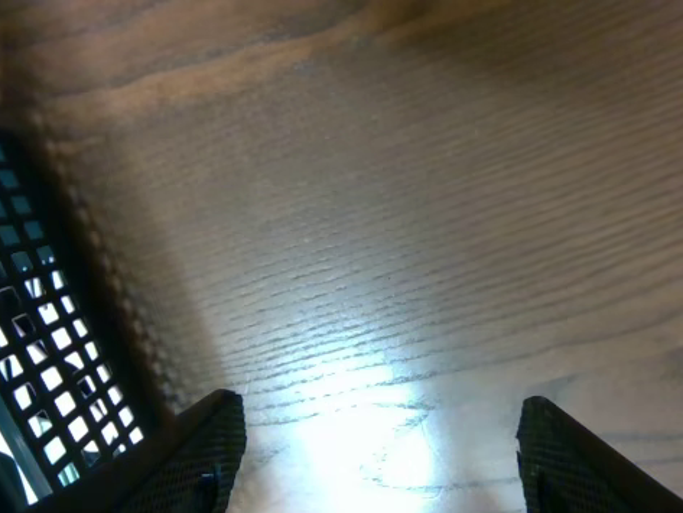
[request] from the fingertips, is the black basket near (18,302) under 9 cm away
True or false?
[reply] False
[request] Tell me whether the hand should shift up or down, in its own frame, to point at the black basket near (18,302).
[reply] Down
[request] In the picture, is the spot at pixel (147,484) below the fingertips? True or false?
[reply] True
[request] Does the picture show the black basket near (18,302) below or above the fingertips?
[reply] Above
